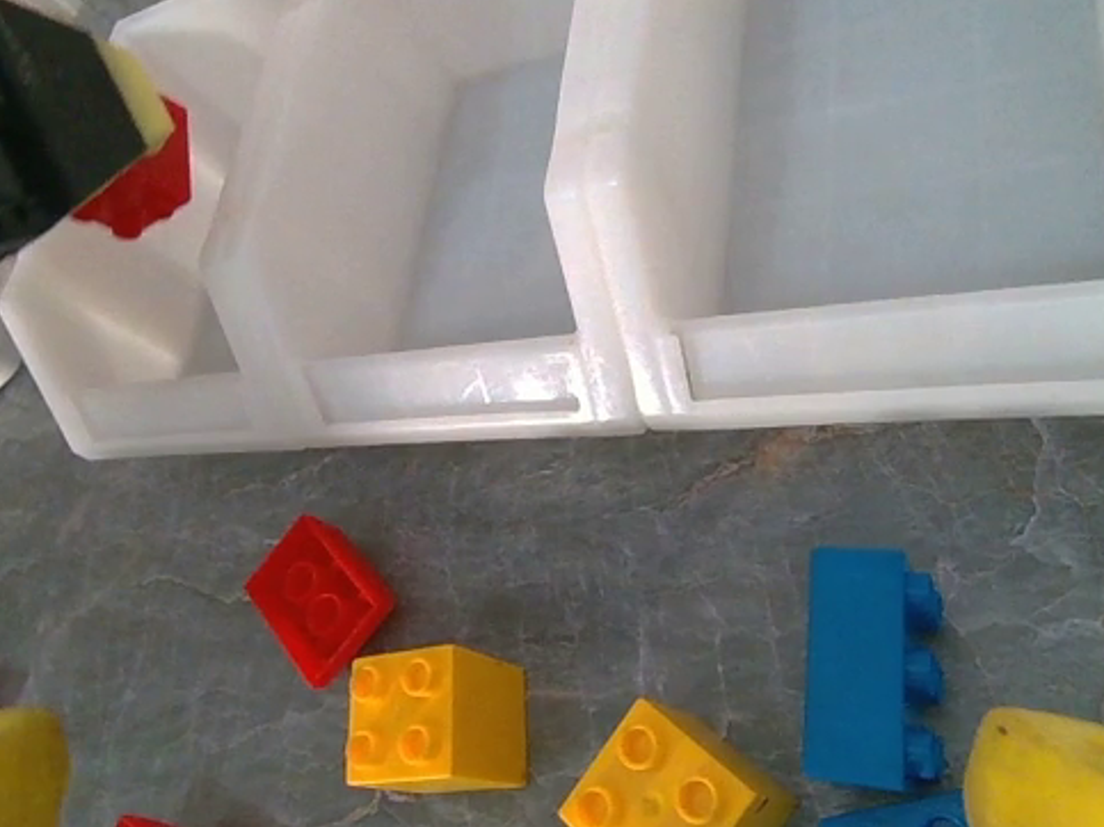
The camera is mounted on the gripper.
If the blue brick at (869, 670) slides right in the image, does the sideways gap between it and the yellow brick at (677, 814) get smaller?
No

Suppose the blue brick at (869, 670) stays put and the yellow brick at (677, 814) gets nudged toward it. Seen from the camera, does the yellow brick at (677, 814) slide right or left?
Right

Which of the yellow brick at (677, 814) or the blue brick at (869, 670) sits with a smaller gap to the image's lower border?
The yellow brick

